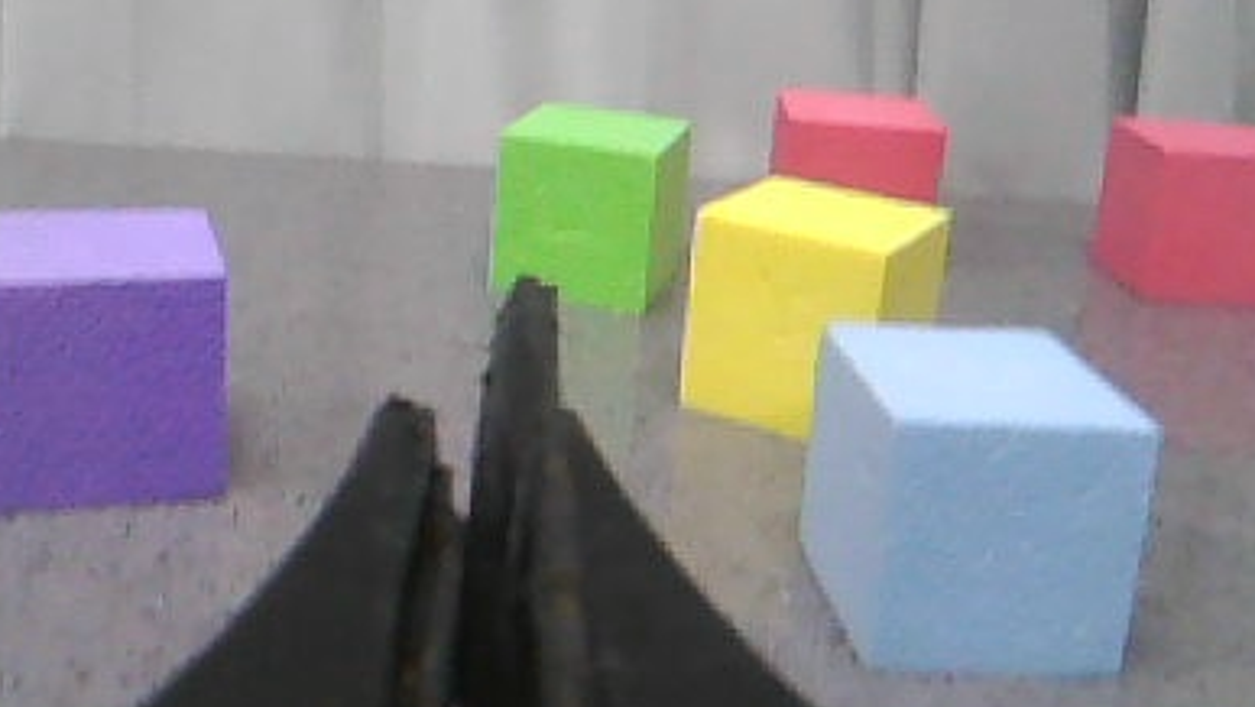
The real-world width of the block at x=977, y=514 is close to 3 inches.
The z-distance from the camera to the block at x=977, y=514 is 14 inches.
